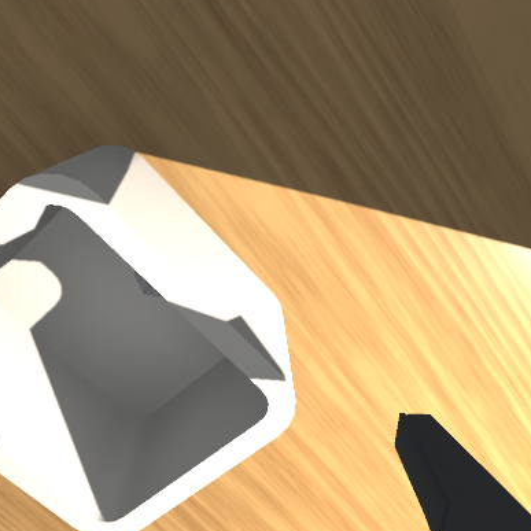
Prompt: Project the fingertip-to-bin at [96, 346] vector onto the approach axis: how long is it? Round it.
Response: 3 in

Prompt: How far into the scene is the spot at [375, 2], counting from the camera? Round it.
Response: 6 in

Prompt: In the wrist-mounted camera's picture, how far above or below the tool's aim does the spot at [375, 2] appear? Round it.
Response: 4 in up

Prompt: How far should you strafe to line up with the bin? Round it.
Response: 2 in to the left

